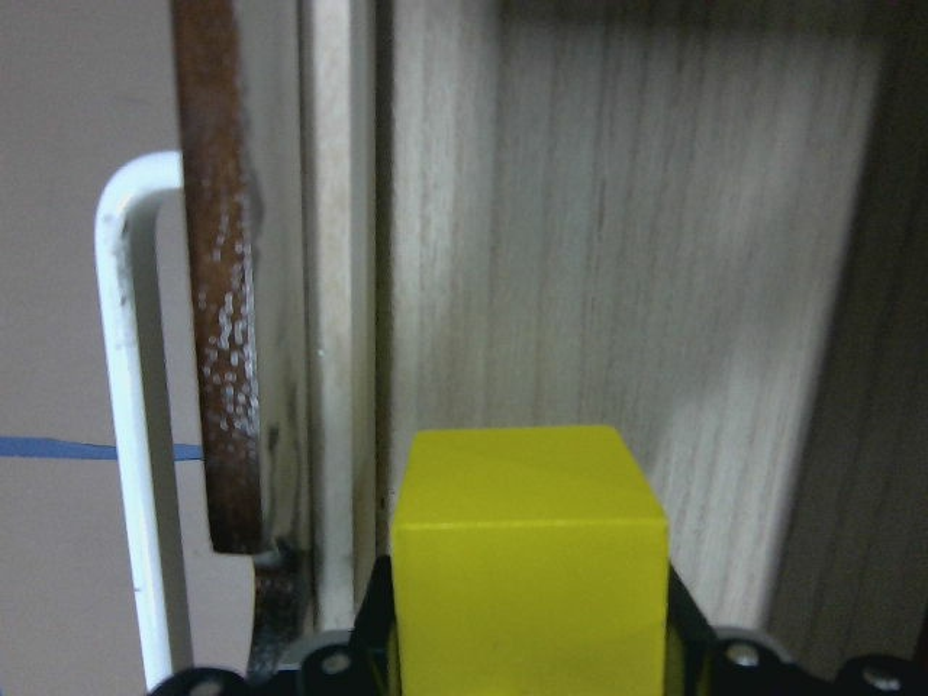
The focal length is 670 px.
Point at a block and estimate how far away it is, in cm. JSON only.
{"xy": [529, 558], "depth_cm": 12.2}
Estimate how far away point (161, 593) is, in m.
0.160
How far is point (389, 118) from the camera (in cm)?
15.9
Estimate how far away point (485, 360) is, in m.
0.177
